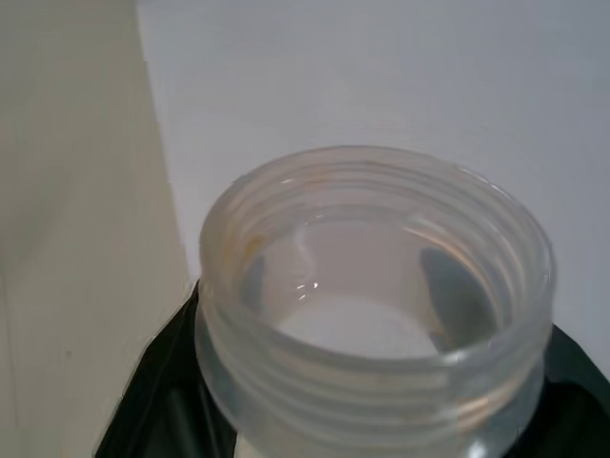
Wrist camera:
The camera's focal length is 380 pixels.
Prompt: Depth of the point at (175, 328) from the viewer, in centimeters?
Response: 7.1 cm

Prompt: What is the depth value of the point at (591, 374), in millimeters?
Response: 66 mm

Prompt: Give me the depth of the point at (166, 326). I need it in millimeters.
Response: 74 mm

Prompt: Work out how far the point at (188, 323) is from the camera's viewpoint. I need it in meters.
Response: 0.070 m

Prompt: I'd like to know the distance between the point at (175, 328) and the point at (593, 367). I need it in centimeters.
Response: 7.7 cm

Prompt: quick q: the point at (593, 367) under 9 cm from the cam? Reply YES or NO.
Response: YES

